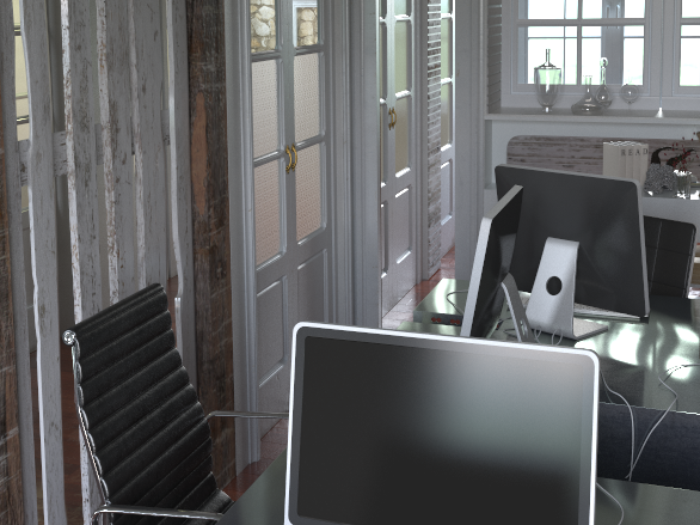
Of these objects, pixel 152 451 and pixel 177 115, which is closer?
pixel 152 451

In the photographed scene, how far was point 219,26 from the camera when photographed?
3.57 metres

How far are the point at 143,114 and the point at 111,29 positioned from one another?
0.32 m

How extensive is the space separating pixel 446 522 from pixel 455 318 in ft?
5.85

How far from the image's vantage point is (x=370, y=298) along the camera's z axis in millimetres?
5234

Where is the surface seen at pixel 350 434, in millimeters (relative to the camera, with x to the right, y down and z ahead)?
(-1, 272, 1738)

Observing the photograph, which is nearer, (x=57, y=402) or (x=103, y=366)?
(x=103, y=366)

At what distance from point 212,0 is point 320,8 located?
4.12ft

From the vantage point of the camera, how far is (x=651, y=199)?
4714mm

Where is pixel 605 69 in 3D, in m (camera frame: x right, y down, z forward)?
(1.16, -0.88, 4.84)

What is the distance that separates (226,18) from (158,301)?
1.33 metres

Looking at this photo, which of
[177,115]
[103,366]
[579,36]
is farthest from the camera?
[579,36]

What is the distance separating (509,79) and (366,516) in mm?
3675

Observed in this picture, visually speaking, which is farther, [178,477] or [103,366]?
[178,477]

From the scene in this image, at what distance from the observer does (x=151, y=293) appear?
267 centimetres

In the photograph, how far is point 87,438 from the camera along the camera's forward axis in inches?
93.6

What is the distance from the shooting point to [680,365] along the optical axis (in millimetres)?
2987

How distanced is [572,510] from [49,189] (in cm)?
169

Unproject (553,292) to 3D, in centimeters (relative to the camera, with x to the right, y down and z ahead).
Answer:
(63, 9, 336)

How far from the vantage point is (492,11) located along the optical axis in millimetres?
4824

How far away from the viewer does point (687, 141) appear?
26.9 ft

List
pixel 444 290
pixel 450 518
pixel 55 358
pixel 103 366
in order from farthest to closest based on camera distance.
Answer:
pixel 444 290, pixel 55 358, pixel 103 366, pixel 450 518

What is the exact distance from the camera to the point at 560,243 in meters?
3.23
